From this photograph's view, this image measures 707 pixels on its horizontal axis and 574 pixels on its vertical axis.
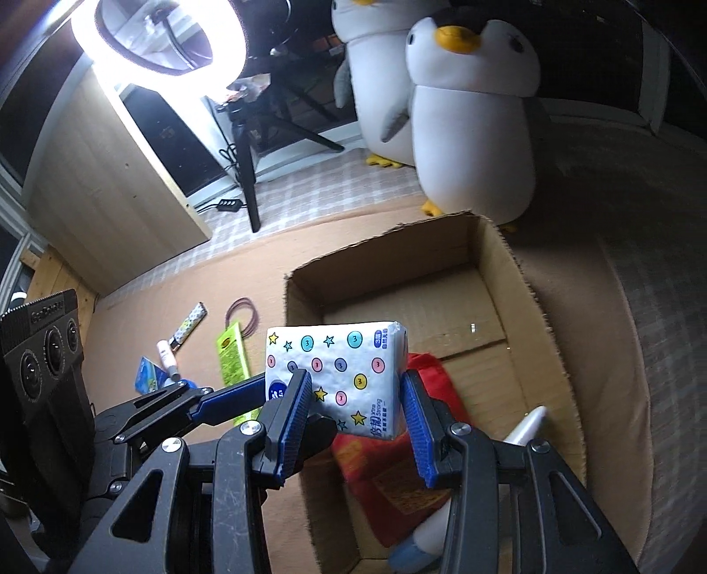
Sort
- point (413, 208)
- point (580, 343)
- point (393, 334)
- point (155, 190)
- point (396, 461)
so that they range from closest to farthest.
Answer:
1. point (393, 334)
2. point (396, 461)
3. point (580, 343)
4. point (413, 208)
5. point (155, 190)

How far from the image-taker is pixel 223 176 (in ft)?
1.539

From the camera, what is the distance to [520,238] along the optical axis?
0.762ft

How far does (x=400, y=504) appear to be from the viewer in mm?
135

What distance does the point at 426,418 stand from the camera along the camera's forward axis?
0.084 meters

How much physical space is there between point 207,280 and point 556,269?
17.58 inches

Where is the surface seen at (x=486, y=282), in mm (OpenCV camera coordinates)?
(115, -20, 217)

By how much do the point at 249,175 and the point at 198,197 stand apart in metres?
0.258

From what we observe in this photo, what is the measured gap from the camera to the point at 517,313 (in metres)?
0.171

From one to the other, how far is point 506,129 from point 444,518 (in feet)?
0.853

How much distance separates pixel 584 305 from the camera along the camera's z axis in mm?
183

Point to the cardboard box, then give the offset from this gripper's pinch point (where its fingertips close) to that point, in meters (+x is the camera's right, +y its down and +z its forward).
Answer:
[538, 319], offset (0.115, -0.028, 0.014)

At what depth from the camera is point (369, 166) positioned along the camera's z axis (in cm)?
35.7

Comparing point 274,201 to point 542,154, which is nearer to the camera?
point 542,154

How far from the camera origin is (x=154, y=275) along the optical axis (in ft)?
1.512

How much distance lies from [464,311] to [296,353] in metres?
0.151

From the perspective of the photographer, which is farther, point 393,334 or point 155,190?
point 155,190

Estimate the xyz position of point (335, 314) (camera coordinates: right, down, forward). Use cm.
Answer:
(-1.8, 0.8, 26.0)
